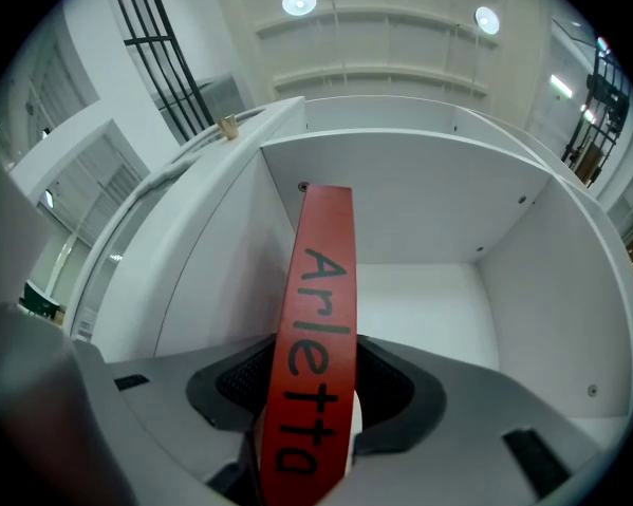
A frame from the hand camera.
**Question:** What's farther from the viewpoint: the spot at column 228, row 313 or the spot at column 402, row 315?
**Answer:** The spot at column 402, row 315.

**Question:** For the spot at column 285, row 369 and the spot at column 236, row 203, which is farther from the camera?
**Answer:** The spot at column 236, row 203.

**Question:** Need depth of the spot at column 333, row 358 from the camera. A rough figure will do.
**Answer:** 69 millimeters.

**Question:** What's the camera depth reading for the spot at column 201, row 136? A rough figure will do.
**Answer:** 282 millimeters.

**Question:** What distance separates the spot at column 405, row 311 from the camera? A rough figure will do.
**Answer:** 255 millimeters.

